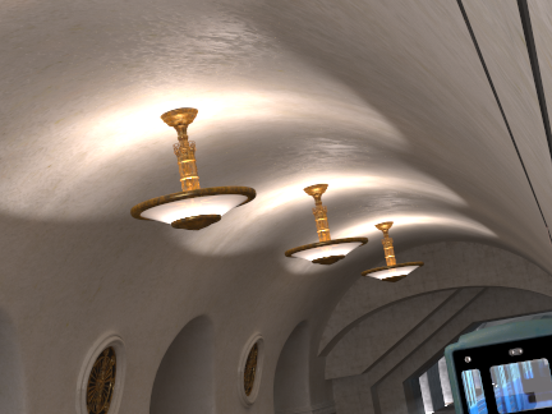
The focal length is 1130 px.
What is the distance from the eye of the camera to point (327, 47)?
6.06 metres

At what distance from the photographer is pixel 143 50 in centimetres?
724

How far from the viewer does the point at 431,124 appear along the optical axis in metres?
6.99

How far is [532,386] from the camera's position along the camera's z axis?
17.5 m

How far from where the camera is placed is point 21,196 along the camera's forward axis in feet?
30.0

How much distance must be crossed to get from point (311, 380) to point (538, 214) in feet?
57.1

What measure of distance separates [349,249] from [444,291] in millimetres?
10511

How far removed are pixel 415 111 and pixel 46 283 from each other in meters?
5.09

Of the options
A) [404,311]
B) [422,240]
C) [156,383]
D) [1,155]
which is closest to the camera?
[1,155]

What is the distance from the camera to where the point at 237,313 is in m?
17.0

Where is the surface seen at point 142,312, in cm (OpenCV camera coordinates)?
(-159, 125, 1339)

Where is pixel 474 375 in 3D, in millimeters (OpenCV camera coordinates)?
(3056, 2597, 17740)

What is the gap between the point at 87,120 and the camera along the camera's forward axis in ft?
28.0

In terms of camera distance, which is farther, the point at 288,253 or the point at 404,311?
the point at 404,311

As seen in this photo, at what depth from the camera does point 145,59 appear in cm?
745

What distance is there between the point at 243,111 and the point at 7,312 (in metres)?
2.97

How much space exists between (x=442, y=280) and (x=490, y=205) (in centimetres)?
1116

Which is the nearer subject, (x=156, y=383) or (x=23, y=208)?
(x=23, y=208)

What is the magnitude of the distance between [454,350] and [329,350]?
245 inches

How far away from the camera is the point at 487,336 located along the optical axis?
17826 mm

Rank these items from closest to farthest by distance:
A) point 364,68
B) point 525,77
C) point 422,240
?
point 525,77
point 364,68
point 422,240

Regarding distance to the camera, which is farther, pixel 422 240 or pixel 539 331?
pixel 422 240

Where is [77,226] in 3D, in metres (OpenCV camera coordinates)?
(-1.85, 0.18, 10.48)
